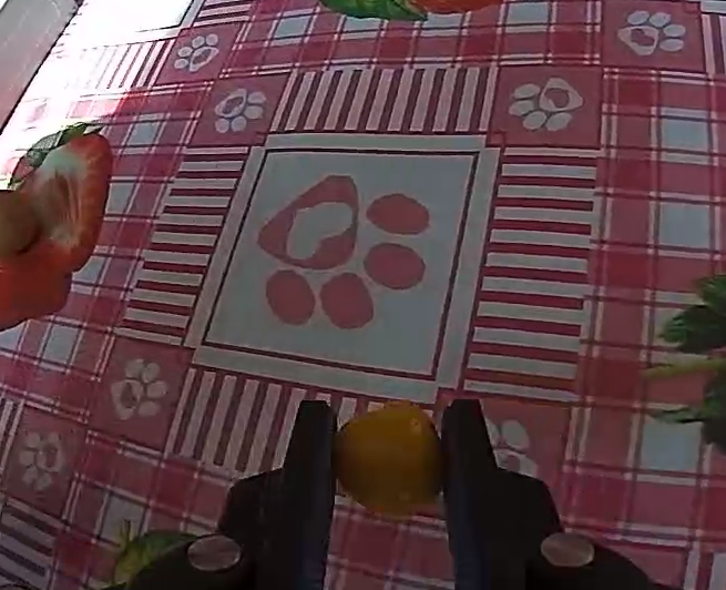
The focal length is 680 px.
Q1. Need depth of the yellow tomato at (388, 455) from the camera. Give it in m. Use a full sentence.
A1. From the lens, the yellow tomato at (388, 455) is about 0.107 metres away.

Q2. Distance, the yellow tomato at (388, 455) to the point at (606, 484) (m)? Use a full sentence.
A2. The yellow tomato at (388, 455) and the point at (606, 484) are 0.052 metres apart.

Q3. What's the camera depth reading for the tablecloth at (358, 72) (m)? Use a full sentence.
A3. The camera's distance to the tablecloth at (358, 72) comes out to 0.199 metres.

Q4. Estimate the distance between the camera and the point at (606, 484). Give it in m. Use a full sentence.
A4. The distance from the camera to the point at (606, 484) is 0.130 metres.

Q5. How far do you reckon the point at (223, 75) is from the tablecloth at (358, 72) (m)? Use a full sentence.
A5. The direct distance between the point at (223, 75) and the tablecloth at (358, 72) works out to 0.052 metres.

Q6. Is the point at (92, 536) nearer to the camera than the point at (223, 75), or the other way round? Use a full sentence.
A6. Of the point at (223, 75) and the point at (92, 536), the lower depth value goes to the point at (92, 536).

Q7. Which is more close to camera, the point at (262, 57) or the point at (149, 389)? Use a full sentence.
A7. From the camera's viewpoint, the closer of the point at (262, 57) and the point at (149, 389) is the point at (149, 389).

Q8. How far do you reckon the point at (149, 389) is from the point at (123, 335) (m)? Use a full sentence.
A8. The 3D distance between the point at (149, 389) and the point at (123, 335) comes to 0.021 metres.

